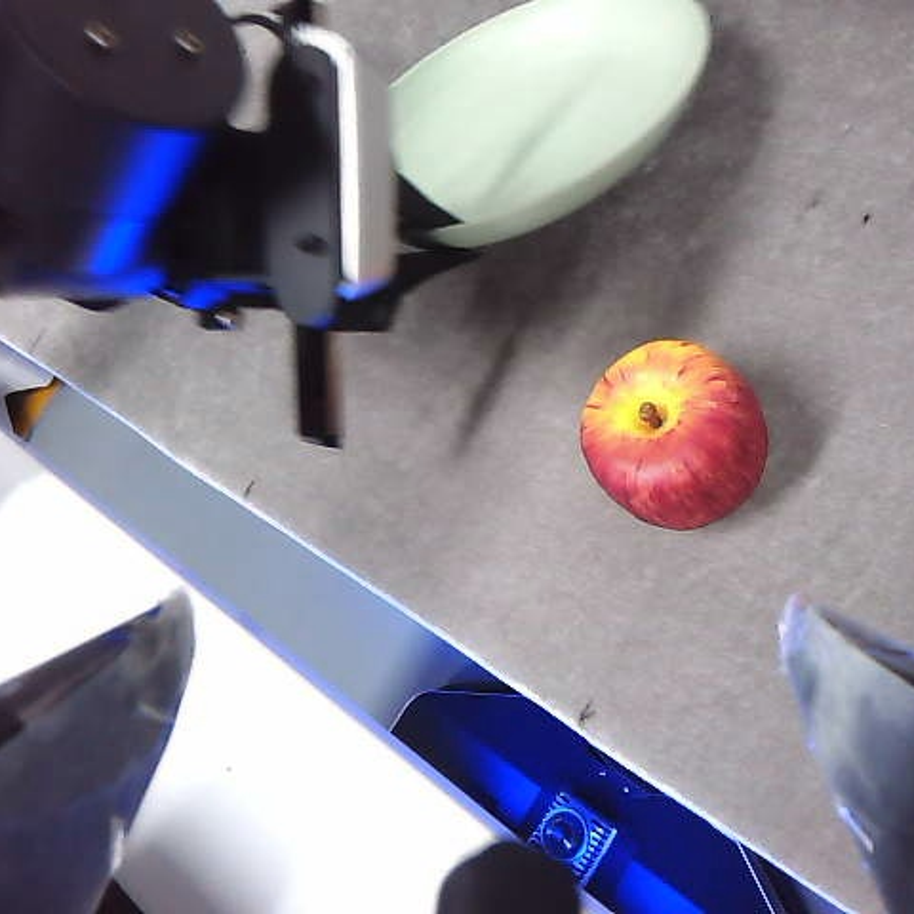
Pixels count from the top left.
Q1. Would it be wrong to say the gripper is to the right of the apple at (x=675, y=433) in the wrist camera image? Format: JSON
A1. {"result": "yes"}

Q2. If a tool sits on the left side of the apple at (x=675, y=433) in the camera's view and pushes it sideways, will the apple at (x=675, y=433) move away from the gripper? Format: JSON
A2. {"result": "yes"}

